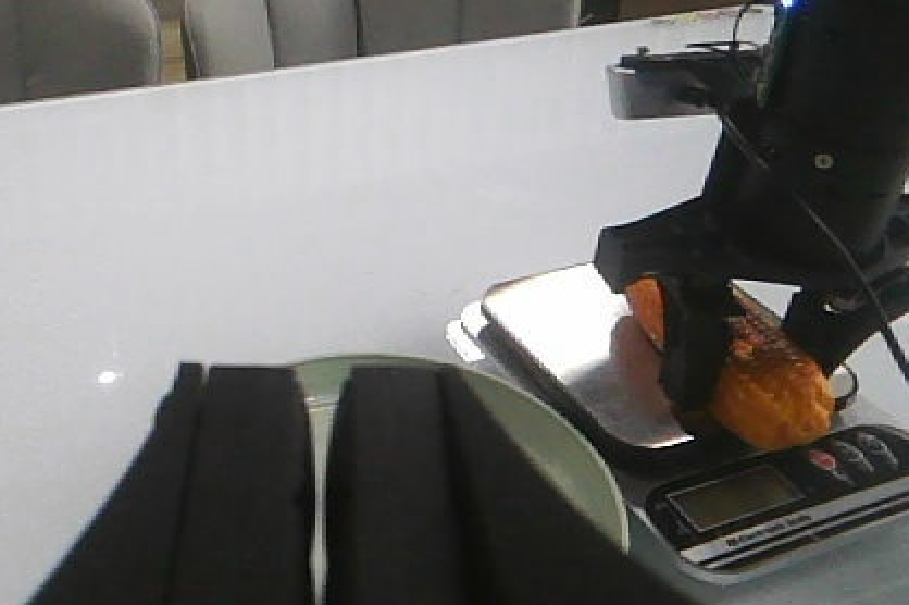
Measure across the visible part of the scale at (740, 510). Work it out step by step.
Actual span: about 20.3 cm
Edge pixels: (462, 326), (859, 534)
Apparent span = sqrt((859 - 462)^2 + (534 - 326)^2) = 448 px
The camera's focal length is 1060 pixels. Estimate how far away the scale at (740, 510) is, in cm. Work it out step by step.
Distance from the camera = focal length * actual span / apparent span = 1060 * 20.3 / 448 = 48.0 cm
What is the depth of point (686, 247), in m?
0.419
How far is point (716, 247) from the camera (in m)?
0.418
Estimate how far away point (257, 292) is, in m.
0.640
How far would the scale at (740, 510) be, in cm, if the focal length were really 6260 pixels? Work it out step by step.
Distance from the camera = focal length * actual span / apparent span = 6260 * 20.3 / 448 = 283.7 cm
